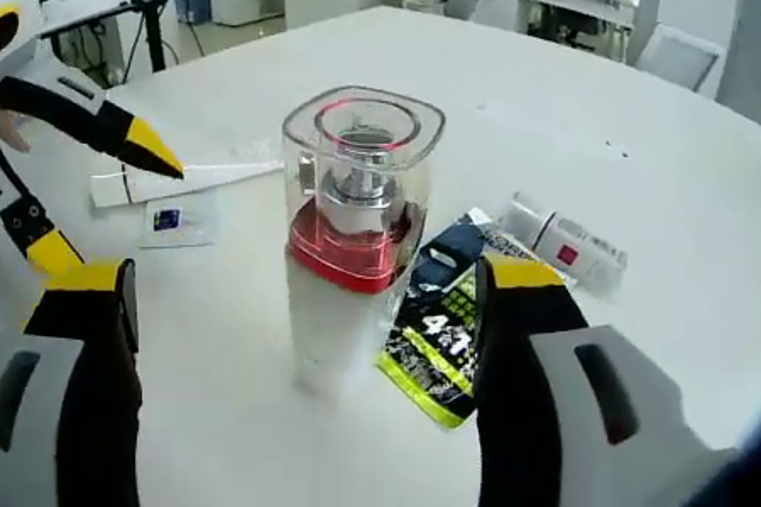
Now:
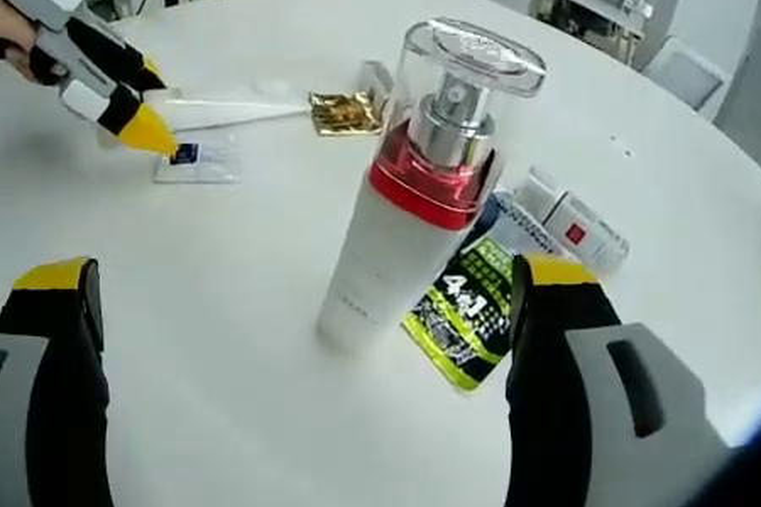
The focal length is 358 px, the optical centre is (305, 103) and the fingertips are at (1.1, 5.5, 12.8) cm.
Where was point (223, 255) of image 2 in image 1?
[205, 313]
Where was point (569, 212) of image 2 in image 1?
[557, 233]
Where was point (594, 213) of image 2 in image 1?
[585, 231]
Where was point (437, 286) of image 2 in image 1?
[415, 328]
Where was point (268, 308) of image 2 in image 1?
[248, 360]
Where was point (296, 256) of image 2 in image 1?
[276, 310]
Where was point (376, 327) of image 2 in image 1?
[338, 373]
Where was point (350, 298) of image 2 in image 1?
[308, 351]
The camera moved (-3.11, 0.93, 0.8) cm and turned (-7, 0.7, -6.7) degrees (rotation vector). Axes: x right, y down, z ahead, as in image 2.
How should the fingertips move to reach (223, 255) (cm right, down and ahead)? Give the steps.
Same point in image 1: (205, 313)
Lens distortion: too large to triangulate
Depth: about 20.6 cm
Right of the camera: about -5.1 cm
Down from the camera: about 9.5 cm
Offset = (right, down, depth) - fingertips = (-5.1, 9.5, 20.6) - (1.1, 5.5, 12.8) = (-6.2, 4.0, 7.8) cm
Between the fingers? no
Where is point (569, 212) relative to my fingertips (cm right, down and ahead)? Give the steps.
Same point in image 1: (557, 233)
Lens distortion: too large to triangulate
Depth: about 22.0 cm
Right of the camera: about 21.1 cm
Down from the camera: about 8.7 cm
Offset = (right, down, depth) - fingertips = (21.1, 8.7, 22.0) - (1.1, 5.5, 12.8) = (20.0, 3.2, 9.2) cm
Between the fingers? no
